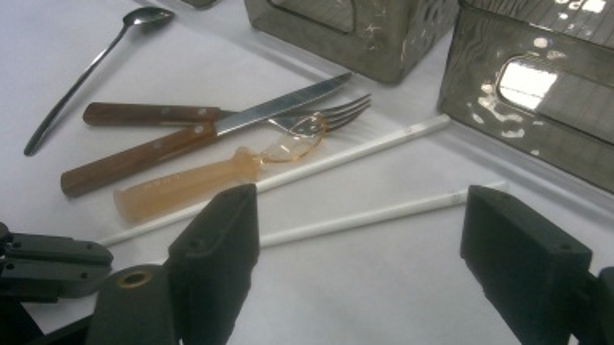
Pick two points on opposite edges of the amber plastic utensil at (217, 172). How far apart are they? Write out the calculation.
Physical size: about 12.8 cm
Edges: (118, 211), (323, 132)
Apparent size = sqrt((323 - 118)^2 + (211 - 132)^2) = 220 px
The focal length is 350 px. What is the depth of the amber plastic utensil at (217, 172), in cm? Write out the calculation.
Distance from the camera = focal length * physical size / apparent size = 350 * 12.8 / 220 = 20.4 cm
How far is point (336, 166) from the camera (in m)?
0.217
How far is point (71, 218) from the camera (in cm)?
20.7
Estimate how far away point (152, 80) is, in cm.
27.5
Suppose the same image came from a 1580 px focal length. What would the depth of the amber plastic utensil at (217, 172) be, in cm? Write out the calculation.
Distance from the camera = focal length * physical size / apparent size = 1580 * 12.8 / 220 = 91.9 cm
